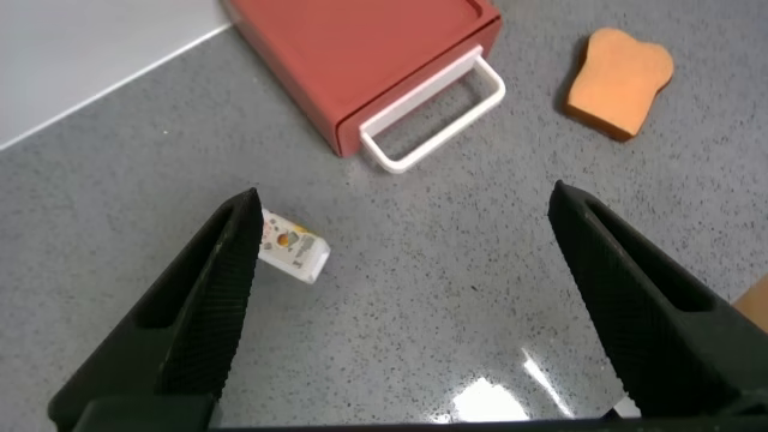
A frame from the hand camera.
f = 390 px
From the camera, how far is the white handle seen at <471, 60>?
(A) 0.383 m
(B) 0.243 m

(A)

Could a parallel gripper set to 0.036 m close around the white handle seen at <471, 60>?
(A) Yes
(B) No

(B)

